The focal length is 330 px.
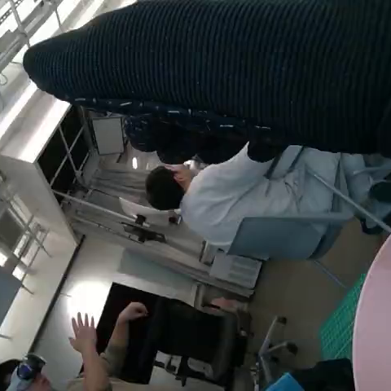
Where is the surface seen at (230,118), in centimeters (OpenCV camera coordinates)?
(0.9, -2.0, 8.6)

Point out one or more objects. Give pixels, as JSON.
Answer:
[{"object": "seated person", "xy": [227, 196]}]

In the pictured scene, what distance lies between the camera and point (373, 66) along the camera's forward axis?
73 millimetres

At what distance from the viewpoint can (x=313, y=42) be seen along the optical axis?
0.075 meters

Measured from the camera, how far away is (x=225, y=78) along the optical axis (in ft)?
0.269

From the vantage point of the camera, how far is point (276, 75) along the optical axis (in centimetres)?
8.0

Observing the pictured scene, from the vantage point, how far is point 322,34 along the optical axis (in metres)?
0.074

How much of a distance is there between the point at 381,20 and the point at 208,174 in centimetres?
104.3

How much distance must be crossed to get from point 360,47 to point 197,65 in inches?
1.43

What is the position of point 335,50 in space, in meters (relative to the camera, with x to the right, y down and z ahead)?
(0.031, -0.032, 0.075)

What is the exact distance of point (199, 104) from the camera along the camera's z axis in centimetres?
8.6

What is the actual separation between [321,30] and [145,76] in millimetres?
43

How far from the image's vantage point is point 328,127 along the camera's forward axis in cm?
8.1

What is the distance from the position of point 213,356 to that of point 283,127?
206.2 centimetres

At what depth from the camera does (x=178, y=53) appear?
8.3cm
